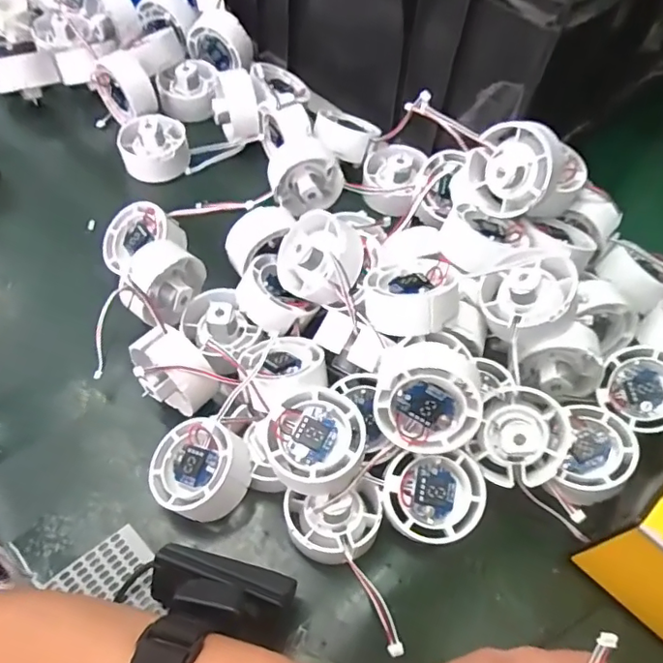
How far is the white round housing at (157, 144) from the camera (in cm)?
44.5
